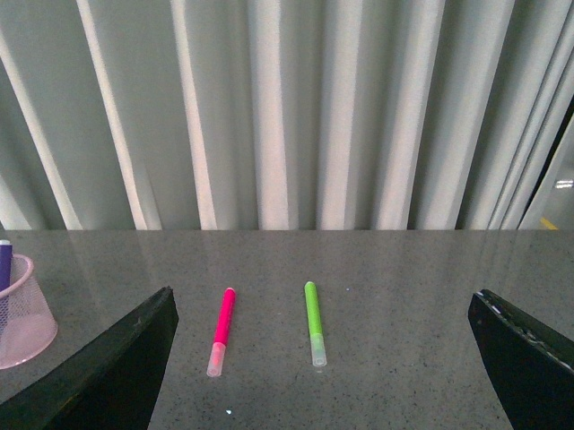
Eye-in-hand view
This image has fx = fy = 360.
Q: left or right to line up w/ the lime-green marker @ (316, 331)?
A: Right
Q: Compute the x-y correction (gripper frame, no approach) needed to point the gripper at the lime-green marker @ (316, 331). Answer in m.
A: 0.026 m right and 0.265 m down
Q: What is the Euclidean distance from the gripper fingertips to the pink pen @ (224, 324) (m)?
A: Roughly 0.372 m
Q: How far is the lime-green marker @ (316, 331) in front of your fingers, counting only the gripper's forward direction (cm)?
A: Roughly 23.2 cm
